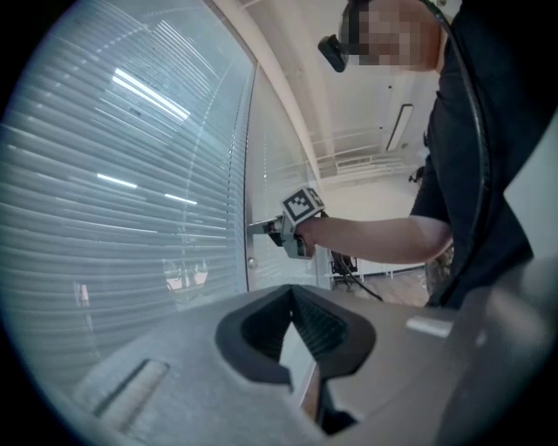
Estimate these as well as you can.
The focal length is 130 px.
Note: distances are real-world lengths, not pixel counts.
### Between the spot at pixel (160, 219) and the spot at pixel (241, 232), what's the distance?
205 millimeters

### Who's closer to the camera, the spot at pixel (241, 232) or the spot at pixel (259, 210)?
The spot at pixel (241, 232)

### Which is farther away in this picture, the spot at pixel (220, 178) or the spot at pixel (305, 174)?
The spot at pixel (305, 174)

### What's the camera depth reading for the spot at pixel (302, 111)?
1933 millimeters

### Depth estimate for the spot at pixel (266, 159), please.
553 millimeters

